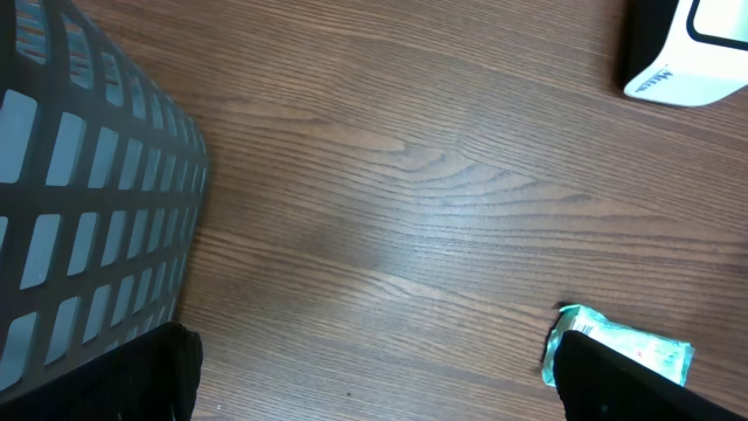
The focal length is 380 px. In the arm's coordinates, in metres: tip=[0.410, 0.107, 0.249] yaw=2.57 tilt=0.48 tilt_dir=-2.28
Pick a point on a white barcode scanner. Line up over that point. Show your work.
White barcode scanner: at (686, 70)
Where the gripper would land: (353, 253)
Error right in the picture ≈ 0.271 m
Error up in the picture ≈ 0.157 m
Picture right, in the arm's axes = (cos(yaw), sin(yaw)) = (cos(2.57), sin(2.57)) = (-0.841, 0.541)
Picture up, in the arm's axes = (-sin(yaw), cos(yaw)) = (-0.541, -0.841)
Move = error right · picture right + error up · picture up = 0.271 · (-0.841, 0.541) + 0.157 · (-0.541, -0.841) = (-0.313, 0.015) m
Goal = tip + move = (0.410, 0.107) + (-0.313, 0.015) = (0.097, 0.122) m
Distance to move = √((-0.313)² + 0.015²) = 0.313 m
Lined up to begin with (within 0.02 m)? 0.313 ≥ 0.02, so no
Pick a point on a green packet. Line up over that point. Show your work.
Green packet: at (663, 354)
Where the gripper would land: (353, 253)
Error right in the picture ≈ 0.285 m
Error up in the picture ≈ -0.090 m
Picture right, in the arm's axes = (cos(yaw), sin(yaw)) = (cos(2.57), sin(2.57)) = (-0.841, 0.541)
Picture up, in the arm's axes = (-sin(yaw), cos(yaw)) = (-0.541, -0.841)
Move = error right · picture right + error up · picture up = 0.285 · (-0.841, 0.541) + (-0.090) · (-0.541, -0.841) = (-0.191, 0.230) m
Goal = tip + move = (0.410, 0.107) + (-0.191, 0.230) = (0.219, 0.337) m
Distance to move = √((-0.191)² + 0.230²) = 0.299 m
Lined up to begin with (within 0.02 m)? 0.299 ≥ 0.02, so no
